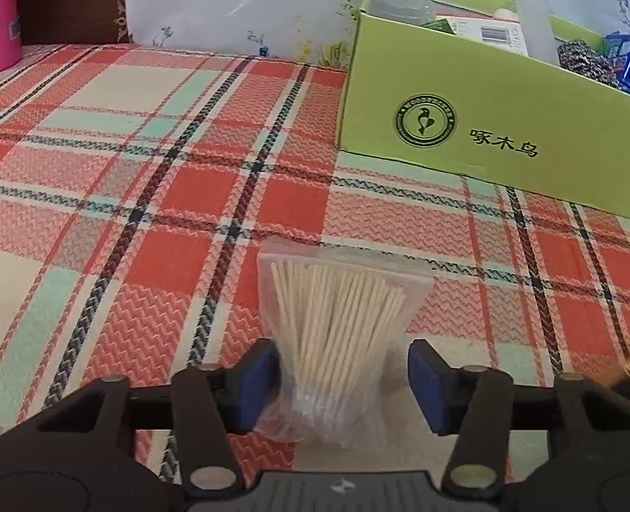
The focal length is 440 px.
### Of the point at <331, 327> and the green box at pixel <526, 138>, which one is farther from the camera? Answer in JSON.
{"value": "green box at pixel <526, 138>"}

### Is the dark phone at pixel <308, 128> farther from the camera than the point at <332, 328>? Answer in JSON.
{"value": null}

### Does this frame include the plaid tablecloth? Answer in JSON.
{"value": true}

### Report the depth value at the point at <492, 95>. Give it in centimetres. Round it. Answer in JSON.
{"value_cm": 21}

